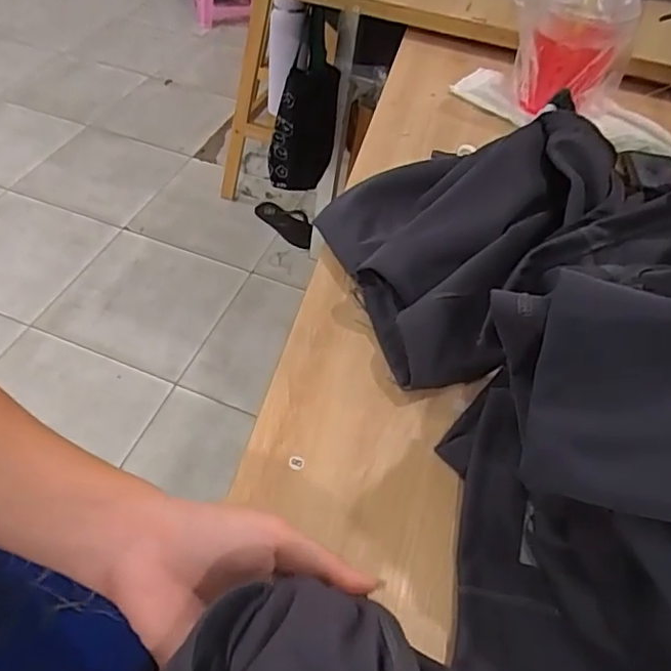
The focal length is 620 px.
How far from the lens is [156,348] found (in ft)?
4.713

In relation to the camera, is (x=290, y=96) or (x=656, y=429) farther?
(x=290, y=96)

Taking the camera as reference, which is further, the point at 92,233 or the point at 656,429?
the point at 92,233

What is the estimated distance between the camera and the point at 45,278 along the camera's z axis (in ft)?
5.068

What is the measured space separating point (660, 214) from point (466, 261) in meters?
0.147

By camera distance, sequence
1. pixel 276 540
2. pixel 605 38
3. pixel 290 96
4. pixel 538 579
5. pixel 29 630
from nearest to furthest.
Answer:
pixel 276 540 < pixel 29 630 < pixel 538 579 < pixel 605 38 < pixel 290 96

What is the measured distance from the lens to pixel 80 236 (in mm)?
1648

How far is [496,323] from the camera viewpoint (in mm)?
385

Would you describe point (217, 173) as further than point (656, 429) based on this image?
Yes

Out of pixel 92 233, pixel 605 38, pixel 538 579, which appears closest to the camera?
pixel 538 579

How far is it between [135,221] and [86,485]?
1530 mm

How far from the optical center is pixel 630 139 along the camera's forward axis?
0.765 meters

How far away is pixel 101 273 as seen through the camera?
1.564 meters

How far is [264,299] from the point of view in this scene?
159.7cm

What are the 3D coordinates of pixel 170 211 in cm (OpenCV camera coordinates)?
(-47.4, -35.5, 171.1)

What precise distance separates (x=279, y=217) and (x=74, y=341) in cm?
68.8

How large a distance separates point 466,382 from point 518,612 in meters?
0.174

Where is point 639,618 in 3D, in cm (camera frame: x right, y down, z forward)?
(16.1, 15.0, 35.6)

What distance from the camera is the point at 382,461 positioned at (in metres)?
0.470

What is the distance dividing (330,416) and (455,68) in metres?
0.625

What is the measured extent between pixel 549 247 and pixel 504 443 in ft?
0.488

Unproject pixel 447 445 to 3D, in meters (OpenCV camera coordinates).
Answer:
(0.081, 0.080, 0.473)

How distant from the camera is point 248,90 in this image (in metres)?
1.629
